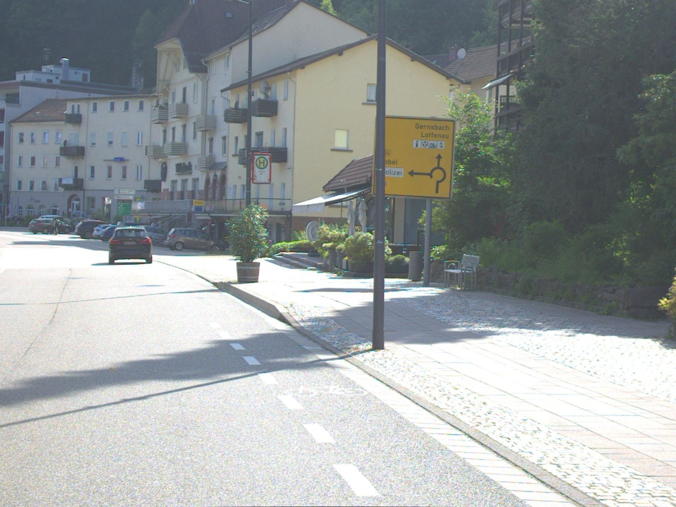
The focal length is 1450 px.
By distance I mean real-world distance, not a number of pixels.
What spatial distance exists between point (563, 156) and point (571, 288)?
3.46 metres

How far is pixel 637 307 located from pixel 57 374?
12.0 m

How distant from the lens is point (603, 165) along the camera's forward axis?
29.2 m

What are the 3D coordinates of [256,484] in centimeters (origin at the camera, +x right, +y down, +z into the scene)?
(-49, 138, 872)

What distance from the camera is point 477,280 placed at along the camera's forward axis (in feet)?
109

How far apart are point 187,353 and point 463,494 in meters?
9.61

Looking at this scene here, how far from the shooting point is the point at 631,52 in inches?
1189

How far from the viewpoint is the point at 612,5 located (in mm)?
29635

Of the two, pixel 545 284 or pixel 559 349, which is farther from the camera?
pixel 545 284

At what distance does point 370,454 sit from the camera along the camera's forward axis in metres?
9.84

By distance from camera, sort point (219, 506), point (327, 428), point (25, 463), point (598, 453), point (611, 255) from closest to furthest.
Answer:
point (219, 506)
point (25, 463)
point (598, 453)
point (327, 428)
point (611, 255)

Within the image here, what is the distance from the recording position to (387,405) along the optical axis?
12652mm

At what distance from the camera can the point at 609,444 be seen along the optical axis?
1059 cm

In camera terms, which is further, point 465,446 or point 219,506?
point 465,446

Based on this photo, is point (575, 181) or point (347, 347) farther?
point (575, 181)

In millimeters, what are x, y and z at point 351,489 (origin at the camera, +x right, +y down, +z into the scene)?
(81, 1379, 8544)

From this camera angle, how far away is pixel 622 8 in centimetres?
2909

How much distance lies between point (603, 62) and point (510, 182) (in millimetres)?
8181

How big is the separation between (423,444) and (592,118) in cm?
1908

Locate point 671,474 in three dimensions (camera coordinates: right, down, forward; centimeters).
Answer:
(216, 142, 941)

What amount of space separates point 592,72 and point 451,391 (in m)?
17.0

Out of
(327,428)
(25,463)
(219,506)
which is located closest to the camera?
(219,506)

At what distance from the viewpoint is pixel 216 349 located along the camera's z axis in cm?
1833
